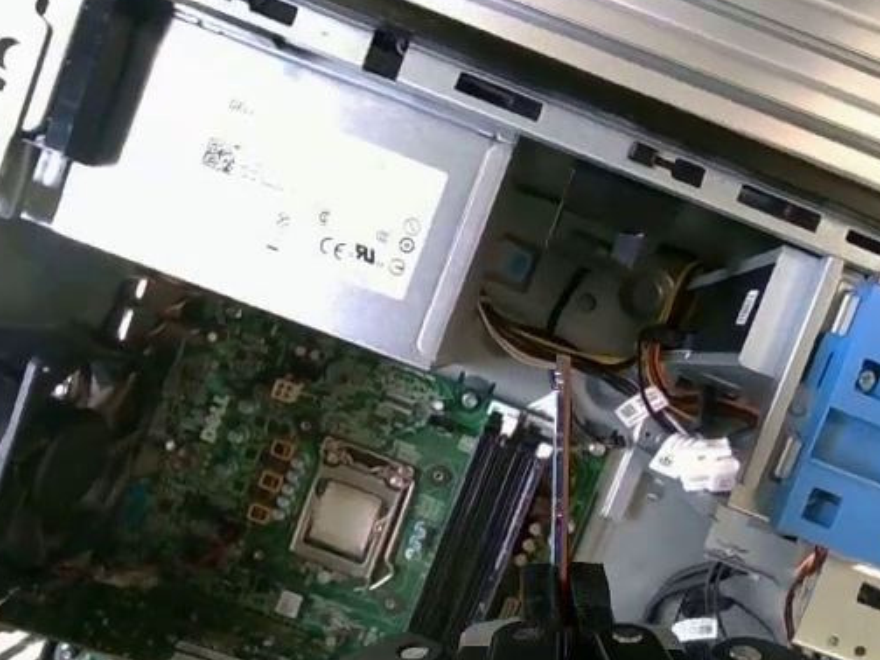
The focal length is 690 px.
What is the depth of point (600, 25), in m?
0.198
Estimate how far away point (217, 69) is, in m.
0.215
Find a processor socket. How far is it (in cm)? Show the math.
Position in the image: (350, 524)
Endpoints: (337, 570), (375, 454)
Span in pixels = √((375 − 337)² + (570 − 454)²) = 122 px
Actual span ≈ 6.6 cm
Depth = focal length × actual span ÷ span in pixels = 690 × 6.6 ÷ 122 = 37.3 cm
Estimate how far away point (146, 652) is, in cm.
30.9
